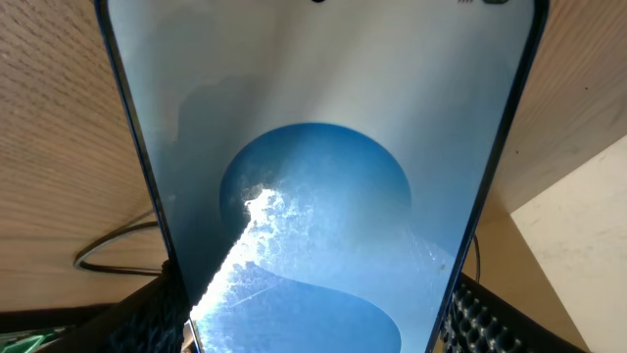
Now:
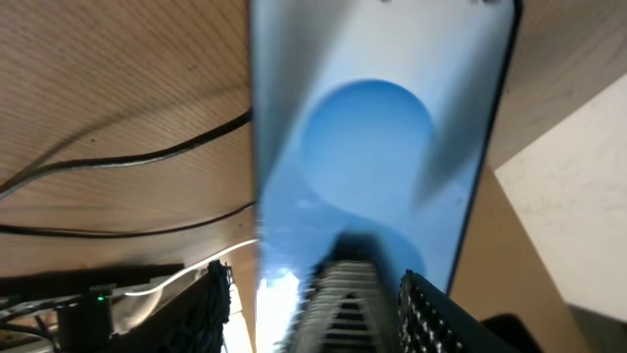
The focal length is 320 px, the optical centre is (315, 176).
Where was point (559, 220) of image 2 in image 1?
[578, 265]
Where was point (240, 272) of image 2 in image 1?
hidden
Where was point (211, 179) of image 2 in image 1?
hidden
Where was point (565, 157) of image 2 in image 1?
[579, 204]
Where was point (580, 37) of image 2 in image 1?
[576, 113]
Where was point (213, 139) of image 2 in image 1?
hidden
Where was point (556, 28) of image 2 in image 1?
[554, 109]
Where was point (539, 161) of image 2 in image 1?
[554, 207]
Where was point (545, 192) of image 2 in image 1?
[561, 237]
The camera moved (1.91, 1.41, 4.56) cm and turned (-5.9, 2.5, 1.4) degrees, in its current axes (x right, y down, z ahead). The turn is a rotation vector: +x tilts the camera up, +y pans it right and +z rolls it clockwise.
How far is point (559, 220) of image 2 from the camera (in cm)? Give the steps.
Same point in image 1: (578, 265)
Lens distortion: small
With the camera's turn undone = (578, 265) rotated by (5.9, -2.5, -1.4) degrees = (552, 222)
Parallax in x = 552 − 559 = -7 px, too small to triangulate
Estimated depth ≈ 66.0 cm
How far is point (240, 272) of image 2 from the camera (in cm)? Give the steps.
Same point in image 1: hidden, so can't triangulate
Estimated depth ≈ 99.8 cm
